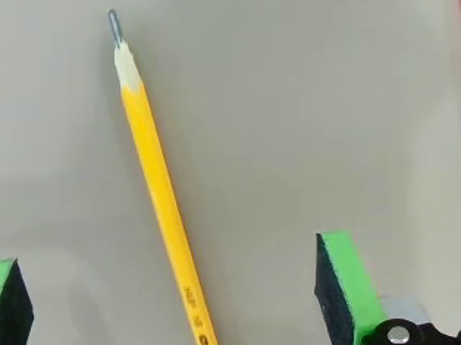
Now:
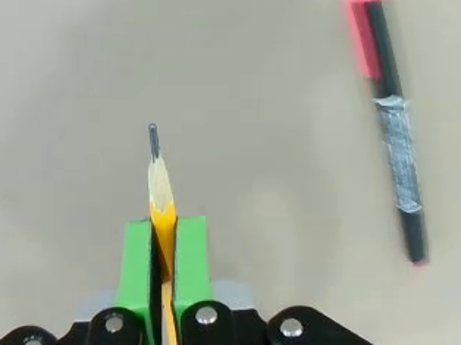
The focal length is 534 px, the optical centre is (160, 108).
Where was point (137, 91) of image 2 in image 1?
[192, 84]
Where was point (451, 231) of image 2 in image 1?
out of view
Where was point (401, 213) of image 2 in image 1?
out of view
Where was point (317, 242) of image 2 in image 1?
[396, 283]
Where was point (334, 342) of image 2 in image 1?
on the gripper
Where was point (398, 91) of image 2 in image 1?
out of view
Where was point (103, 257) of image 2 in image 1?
[135, 285]
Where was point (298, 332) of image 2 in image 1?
on the gripper
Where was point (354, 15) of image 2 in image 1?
out of view
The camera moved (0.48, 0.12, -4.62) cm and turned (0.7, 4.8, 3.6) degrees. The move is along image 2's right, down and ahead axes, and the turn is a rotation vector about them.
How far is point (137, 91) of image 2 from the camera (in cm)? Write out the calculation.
In image 1: (192, 84)
Lens distortion: small
With the camera's turn undone = (192, 84) rotated by (-0.7, -4.8, -3.6) degrees = (146, 90)
Shift in x = 146 - 137 = 9 px, too small to triangulate
Depth ~ 21.0 cm
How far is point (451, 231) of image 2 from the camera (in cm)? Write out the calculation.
In image 1: out of view, so can't triangulate
Depth ~ 22.7 cm
